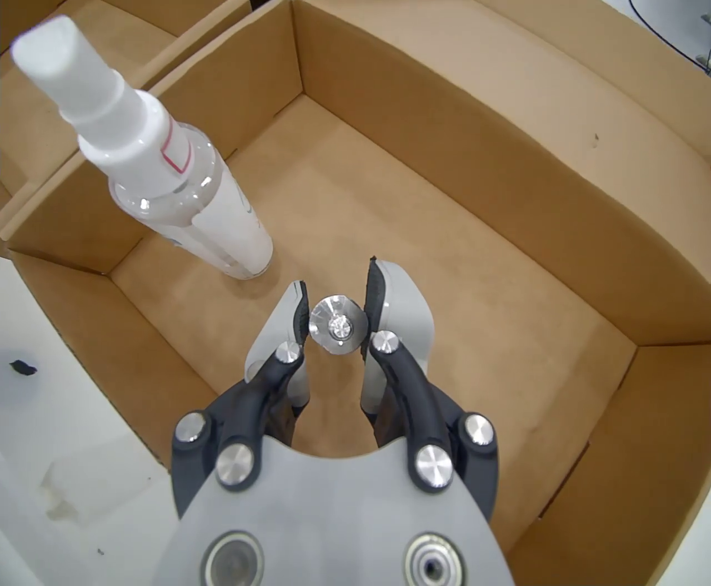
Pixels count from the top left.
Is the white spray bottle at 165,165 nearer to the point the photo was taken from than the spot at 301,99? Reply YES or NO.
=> YES
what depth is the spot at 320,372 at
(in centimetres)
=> 16.1 centimetres
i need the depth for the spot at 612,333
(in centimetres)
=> 16.1 centimetres
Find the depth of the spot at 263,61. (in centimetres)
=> 16.4 centimetres
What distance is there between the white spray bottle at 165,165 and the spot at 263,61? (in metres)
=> 0.135 metres
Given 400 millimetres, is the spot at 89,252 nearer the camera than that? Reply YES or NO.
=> YES
